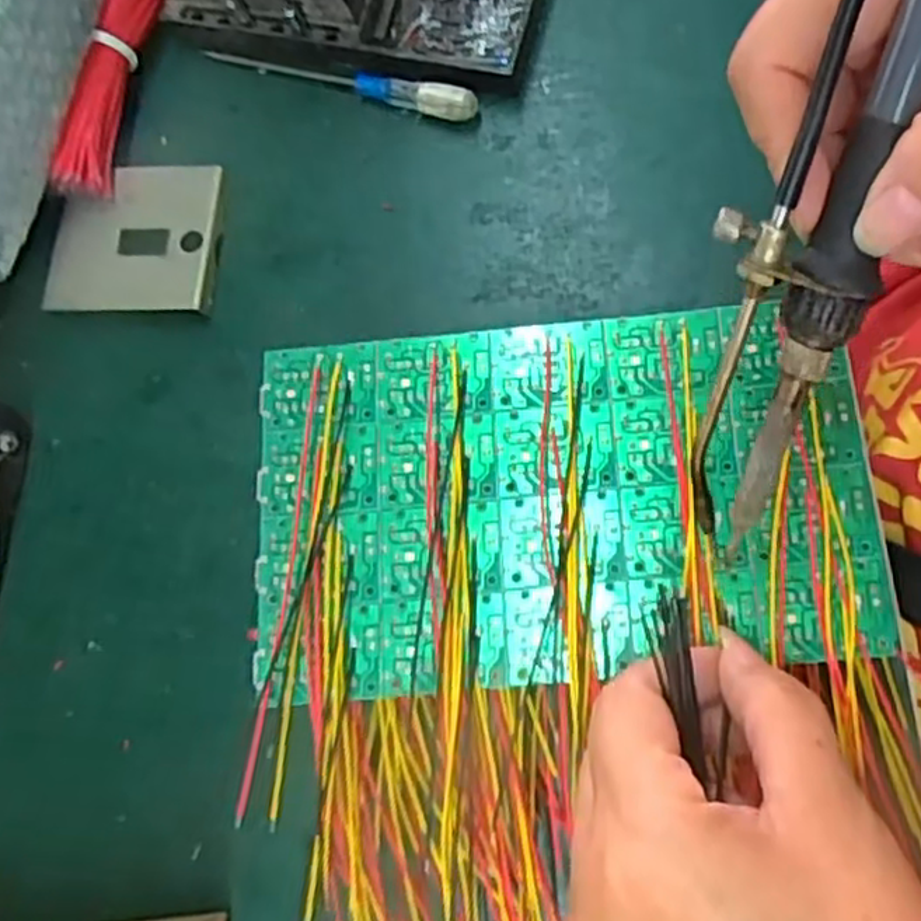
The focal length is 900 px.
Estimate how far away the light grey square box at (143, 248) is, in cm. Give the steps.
Opposite edges: (54, 239), (217, 239)
Real span across the view ~ 6.6 cm
Apparent span = 217 - 54 = 163 px
Distance from the camera = focal length * real span / apparent span = 900 * 6.6 / 163 = 36.4 cm
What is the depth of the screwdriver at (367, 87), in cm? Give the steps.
Opposite edges: (208, 50), (479, 113)
Real span across the view ~ 11.8 cm
Apparent span = sqrt((479 - 208)**2 + (113 - 50)**2) = 278 px
Distance from the camera = focal length * real span / apparent span = 900 * 11.8 / 278 = 38.2 cm
